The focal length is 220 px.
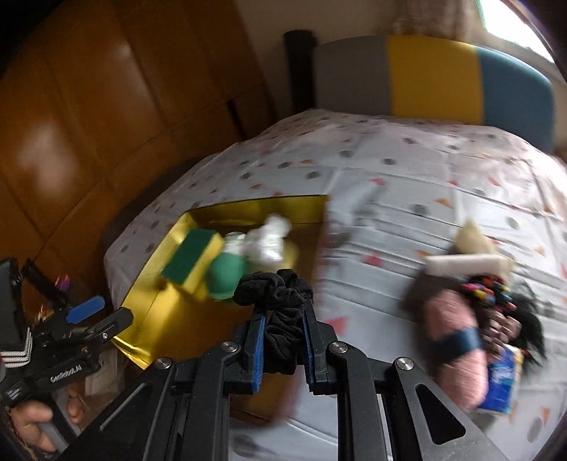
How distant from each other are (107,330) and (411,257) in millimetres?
332

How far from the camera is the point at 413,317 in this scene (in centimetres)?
19.4

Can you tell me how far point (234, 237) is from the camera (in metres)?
0.292

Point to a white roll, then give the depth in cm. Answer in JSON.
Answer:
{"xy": [464, 264], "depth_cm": 16.1}

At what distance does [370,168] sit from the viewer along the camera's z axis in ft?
1.297

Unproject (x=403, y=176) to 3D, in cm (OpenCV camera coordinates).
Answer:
(23.3, -13.7, 35.5)

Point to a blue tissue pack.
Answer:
(503,387)

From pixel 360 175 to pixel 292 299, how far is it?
1.160 feet

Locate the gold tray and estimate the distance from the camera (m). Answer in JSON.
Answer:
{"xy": [255, 206], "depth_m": 0.333}

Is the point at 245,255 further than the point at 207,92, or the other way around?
the point at 207,92

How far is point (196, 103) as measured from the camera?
0.875 meters

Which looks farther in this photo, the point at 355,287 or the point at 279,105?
the point at 279,105

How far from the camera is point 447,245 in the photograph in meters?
0.235

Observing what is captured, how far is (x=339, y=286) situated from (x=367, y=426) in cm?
20.9

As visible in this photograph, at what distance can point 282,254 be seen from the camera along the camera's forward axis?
25.1 cm

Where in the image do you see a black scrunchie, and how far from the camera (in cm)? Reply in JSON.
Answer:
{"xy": [275, 291], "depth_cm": 10.6}

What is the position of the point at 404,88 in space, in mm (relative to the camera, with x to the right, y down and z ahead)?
(467, -607, 562)

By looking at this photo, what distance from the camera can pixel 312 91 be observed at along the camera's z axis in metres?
0.867

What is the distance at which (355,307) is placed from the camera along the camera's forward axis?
0.723 ft

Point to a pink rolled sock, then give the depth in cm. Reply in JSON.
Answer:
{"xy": [450, 340], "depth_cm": 14.4}

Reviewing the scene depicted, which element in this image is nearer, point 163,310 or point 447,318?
point 447,318

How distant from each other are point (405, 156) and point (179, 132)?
0.981 metres
